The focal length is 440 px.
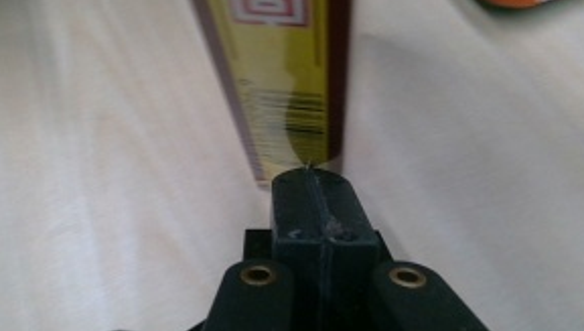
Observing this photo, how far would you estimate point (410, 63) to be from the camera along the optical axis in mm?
140

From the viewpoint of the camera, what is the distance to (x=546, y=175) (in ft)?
0.402

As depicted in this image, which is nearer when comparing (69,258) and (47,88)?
(69,258)

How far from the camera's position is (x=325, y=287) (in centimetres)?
7.5

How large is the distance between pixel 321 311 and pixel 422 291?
18mm

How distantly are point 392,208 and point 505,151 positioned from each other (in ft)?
0.119

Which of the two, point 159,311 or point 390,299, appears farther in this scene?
point 159,311

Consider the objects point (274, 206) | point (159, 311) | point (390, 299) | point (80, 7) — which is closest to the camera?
point (390, 299)

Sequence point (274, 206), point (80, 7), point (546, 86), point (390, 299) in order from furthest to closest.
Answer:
point (80, 7) → point (546, 86) → point (274, 206) → point (390, 299)

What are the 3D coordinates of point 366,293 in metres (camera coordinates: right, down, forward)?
(0.012, 0.022, 0.075)

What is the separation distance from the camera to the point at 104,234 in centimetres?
12.2

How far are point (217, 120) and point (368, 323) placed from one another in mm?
81

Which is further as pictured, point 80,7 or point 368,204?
point 80,7

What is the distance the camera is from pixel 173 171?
129 mm

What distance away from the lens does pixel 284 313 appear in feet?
0.200

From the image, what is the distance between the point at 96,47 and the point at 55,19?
0.024m

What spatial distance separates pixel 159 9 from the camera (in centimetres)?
15.6

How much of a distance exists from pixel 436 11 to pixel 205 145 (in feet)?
0.286

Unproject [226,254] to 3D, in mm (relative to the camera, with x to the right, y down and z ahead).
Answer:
(-18, 24, 118)

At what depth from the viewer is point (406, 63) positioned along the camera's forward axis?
0.459ft

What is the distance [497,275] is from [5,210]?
14.0cm

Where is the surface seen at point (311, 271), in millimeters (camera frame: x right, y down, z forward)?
(3, 18, 75)

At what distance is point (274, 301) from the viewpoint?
0.209ft
